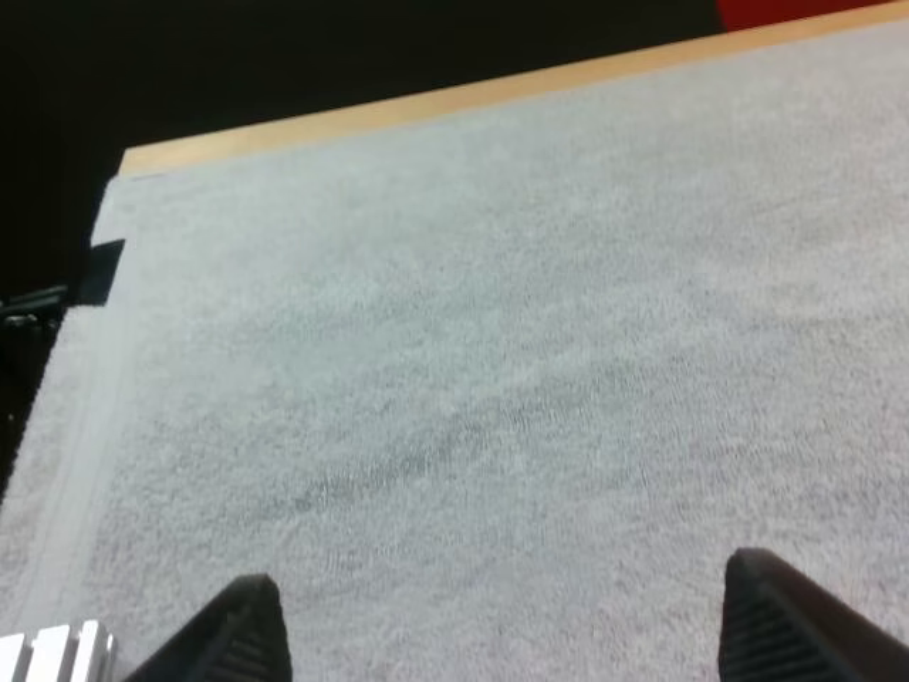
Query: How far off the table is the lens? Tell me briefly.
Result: It's 0.314 meters up.
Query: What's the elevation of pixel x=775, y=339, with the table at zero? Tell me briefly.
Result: Its height is 0.000 meters.
